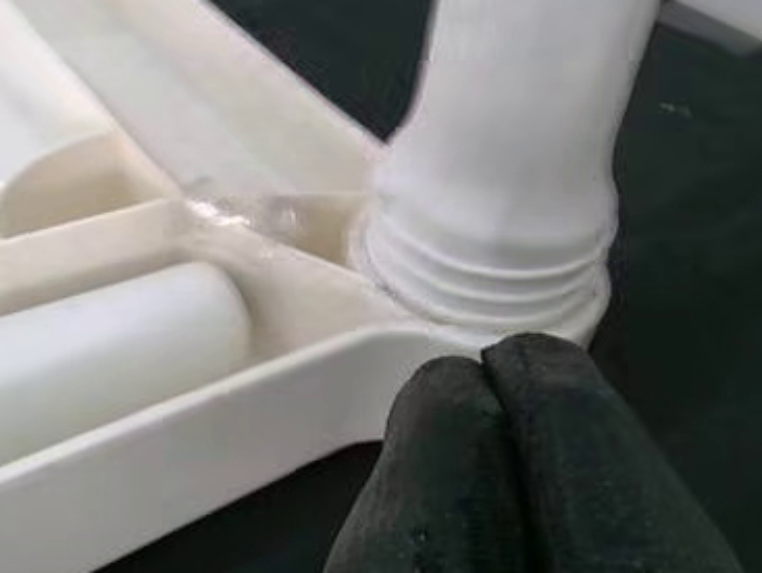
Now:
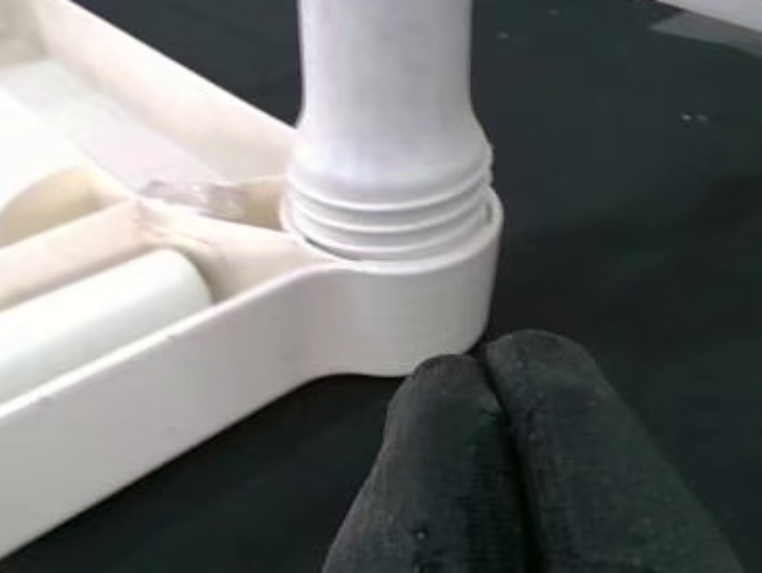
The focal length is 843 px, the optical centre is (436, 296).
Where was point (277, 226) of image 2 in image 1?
[344, 259]
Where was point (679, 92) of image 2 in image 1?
[757, 142]
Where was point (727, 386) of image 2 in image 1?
out of view
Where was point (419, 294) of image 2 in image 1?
hidden
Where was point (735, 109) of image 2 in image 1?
out of view
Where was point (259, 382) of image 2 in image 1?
[299, 446]
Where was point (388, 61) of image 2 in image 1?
[528, 103]
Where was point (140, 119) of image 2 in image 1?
[172, 74]
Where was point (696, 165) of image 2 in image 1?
out of view
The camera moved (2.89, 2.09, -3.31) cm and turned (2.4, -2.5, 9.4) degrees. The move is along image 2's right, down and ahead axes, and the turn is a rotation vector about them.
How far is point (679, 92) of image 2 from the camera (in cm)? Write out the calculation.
Match in image 1: (757, 142)
Lens distortion: small
Without the rotation = (757, 142) rotated by (-2.4, 2.5, -9.4) degrees = (770, 122)
Disparity in x = 770 - 679 = 91 px
Pixels from centre = 770 - 436 = 334 px
Depth = (focal length * move right - pixels from centre * move ahead) / disparity = (843 * 2.89 - 334 * (-3.31)) / 91 = (2436.27 - (-1105.54)) / 91 = 3541.81 / 91 = 38.9 cm
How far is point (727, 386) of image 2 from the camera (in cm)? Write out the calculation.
Match in image 1: out of view, so can't triangulate
Depth by eye ~ 23.9 cm
